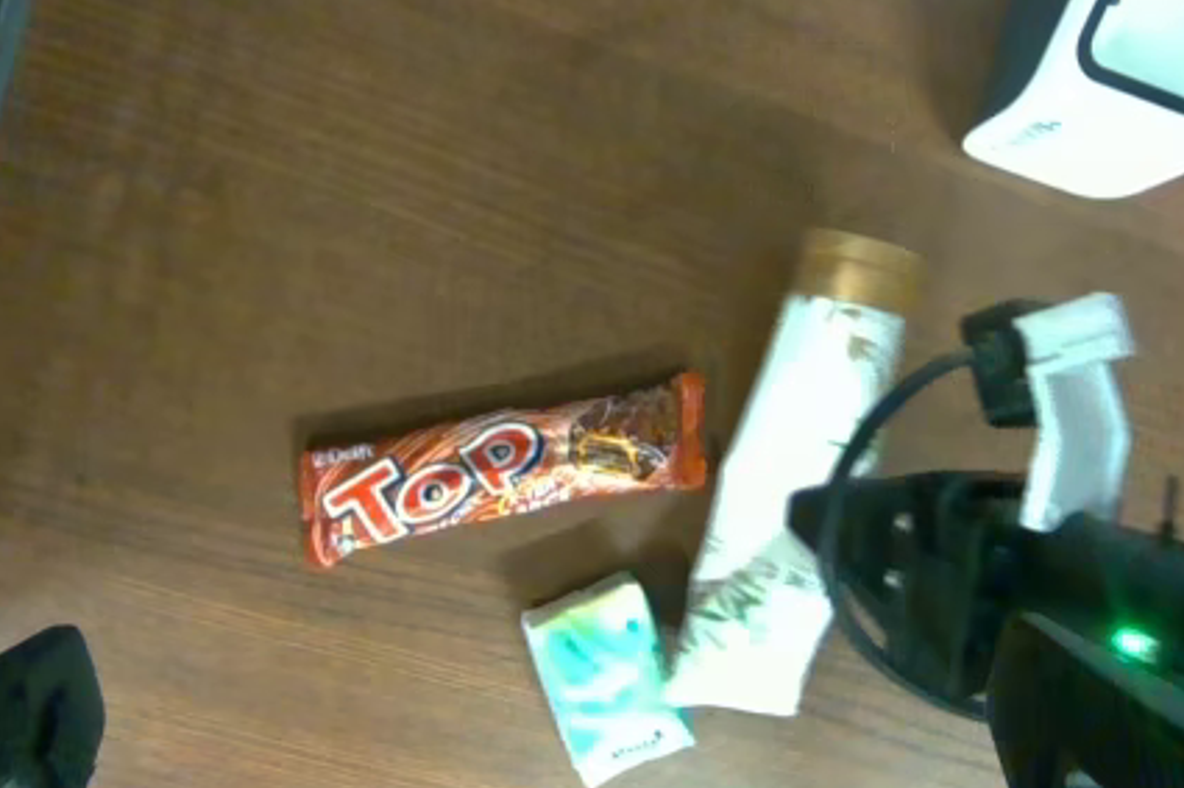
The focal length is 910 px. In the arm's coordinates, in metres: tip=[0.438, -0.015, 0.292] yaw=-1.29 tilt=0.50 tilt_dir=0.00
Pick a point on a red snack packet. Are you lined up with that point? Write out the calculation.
Red snack packet: at (488, 466)
Spot straight below the gripper: (445, 449)
Offset right in the image ≈ 0.019 m
Offset up in the image ≈ -0.007 m
Image right, in the arm's axes = (cos(yaw), sin(yaw)) = (cos(-1.29), sin(-1.29)) = (0.277, -0.961)
Image up, in the arm's axes = (-sin(yaw), cos(yaw)) = (0.961, 0.277)
Move = offset right × image right + offset up × image up = 0.019 × (0.277, -0.961) + (-0.007) × (0.961, 0.277) = (-0.001, -0.020) m
Goal = tip + move = (0.438, -0.015) + (-0.001, -0.020) = (0.437, -0.035) m
Distance to move = √((-0.001)² + (-0.020)²) = 0.02002 m
Lined up (within 0.02 m)? 0.02002 ≥ 0.02, so no
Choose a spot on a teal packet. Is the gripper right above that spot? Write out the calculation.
Teal packet: at (589, 630)
Spot straight below the gripper: (445, 449)
Offset right in the image ≈ 0.063 m
Offset up in the image ≈ -0.078 m
Image right, in the arm's axes = (cos(yaw), sin(yaw)) = (cos(-1.29), sin(-1.29)) = (0.277, -0.961)
Image up, in the arm's axes = (-sin(yaw), cos(yaw)) = (0.961, 0.277)
Move = offset right × image right + offset up × image up = 0.063 × (0.277, -0.961) + (-0.078) × (0.961, 0.277) = (-0.058, -0.082) m
Goal = tip + move = (0.438, -0.015) + (-0.058, -0.082) = (0.380, -0.097) m
Distance to move = √((-0.058)² + (-0.082)²) = 0.100 m
Lined up (within 0.02 m)? 0.100 ≥ 0.02, so no
